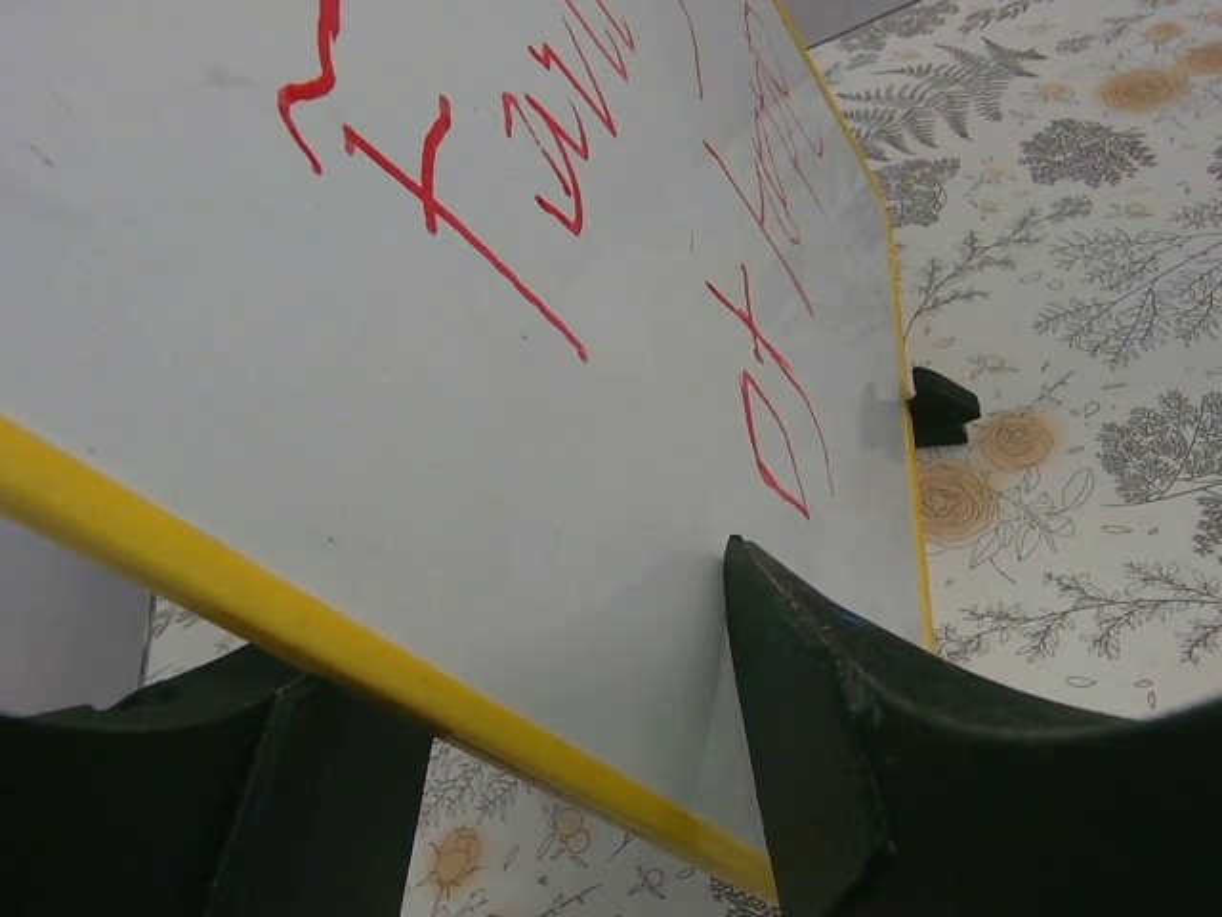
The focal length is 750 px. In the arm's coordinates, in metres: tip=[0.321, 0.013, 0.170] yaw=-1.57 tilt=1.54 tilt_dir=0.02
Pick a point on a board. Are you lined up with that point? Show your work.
Board: pixel (382, 440)
Where the gripper would land if it went straight down: (589, 555)
Offset right in the image ≈ -0.006 m
Offset up in the image ≈ -0.019 m, after correcting for the viewing angle (in raw pixels, the point is above the landing spot)
Image right, in the arm's axes = (cos(yaw), sin(yaw)) = (cos(-1.57), sin(-1.57)) = (0.001, -1.000)
Image up, in the arm's axes = (-sin(yaw), cos(yaw)) = (1.000, 0.001)
Move = offset right × image right + offset up × image up = -0.006 × (0.001, -1.000) + (-0.019) × (1.000, 0.001) = (-0.019, 0.006) m
New position = tip + move = (0.321, 0.013) + (-0.019, 0.006) = (0.302, 0.019) m
Length of the move = √((-0.019)² + 0.006²) = 0.01992 m
Lined up (within 0.02 m)? 0.01992 < 0.02, so yes
